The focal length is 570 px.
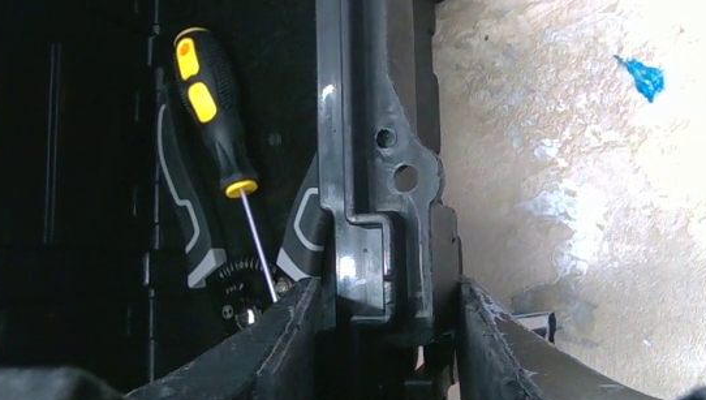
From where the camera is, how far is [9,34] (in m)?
0.202

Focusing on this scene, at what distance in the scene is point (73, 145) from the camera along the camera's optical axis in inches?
8.61

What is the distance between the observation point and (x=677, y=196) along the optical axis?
185 millimetres

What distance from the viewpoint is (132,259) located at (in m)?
0.234

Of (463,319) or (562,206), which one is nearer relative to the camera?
(463,319)

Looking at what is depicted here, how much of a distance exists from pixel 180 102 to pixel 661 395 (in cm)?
21.8

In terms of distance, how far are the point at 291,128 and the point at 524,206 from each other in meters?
0.098

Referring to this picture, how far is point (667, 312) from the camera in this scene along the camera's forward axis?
0.185 metres

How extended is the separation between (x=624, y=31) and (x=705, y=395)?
19.7 cm

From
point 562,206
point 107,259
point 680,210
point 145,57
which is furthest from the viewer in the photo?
point 145,57

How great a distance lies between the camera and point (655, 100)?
0.191 m

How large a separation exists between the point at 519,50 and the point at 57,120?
0.176m

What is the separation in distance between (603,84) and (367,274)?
0.133 meters

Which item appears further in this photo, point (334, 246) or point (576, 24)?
point (576, 24)

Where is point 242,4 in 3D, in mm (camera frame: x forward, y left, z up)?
(243, 46, 83)

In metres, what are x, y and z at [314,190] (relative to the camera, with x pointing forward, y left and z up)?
(0.133, 0.009, 0.002)

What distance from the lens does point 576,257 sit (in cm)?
20.1

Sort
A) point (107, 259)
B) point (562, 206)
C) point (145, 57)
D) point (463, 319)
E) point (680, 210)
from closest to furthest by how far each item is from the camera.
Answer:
point (463, 319), point (680, 210), point (562, 206), point (107, 259), point (145, 57)

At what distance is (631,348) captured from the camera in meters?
0.190

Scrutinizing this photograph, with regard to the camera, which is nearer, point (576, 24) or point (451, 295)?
point (451, 295)

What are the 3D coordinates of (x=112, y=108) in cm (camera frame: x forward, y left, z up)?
(23.4, 9.6, 3.7)

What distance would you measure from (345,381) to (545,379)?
0.171 feet

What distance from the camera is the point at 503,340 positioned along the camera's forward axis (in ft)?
0.310
